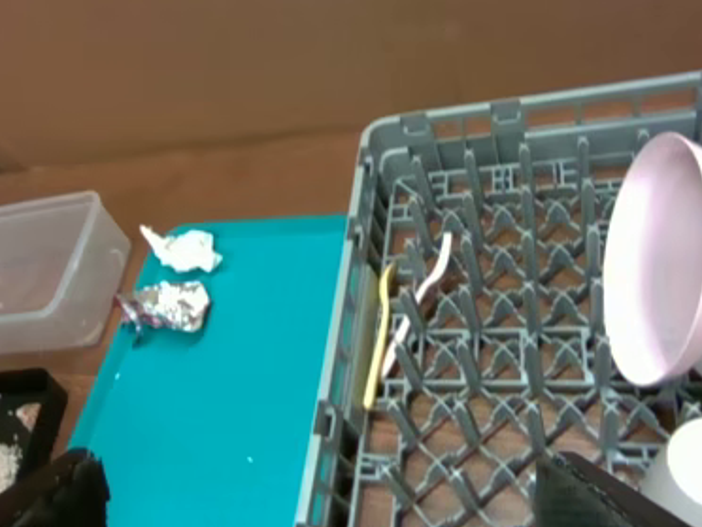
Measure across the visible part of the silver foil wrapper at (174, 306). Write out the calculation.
True size ~ 10.0 cm
Opposite edges: (121, 306), (208, 306)
Apparent size = 208 - 121 = 87 px
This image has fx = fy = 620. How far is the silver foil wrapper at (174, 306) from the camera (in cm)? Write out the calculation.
Depth = focal length * true size / apparent size = 620 * 10.0 / 87 = 71.3 cm
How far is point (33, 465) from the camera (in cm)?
66.8
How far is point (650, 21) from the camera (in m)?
0.624
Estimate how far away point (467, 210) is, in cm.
63.3
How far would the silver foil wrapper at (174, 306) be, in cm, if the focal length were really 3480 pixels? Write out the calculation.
Depth = focal length * true size / apparent size = 3480 * 10.0 / 87 = 400.0 cm
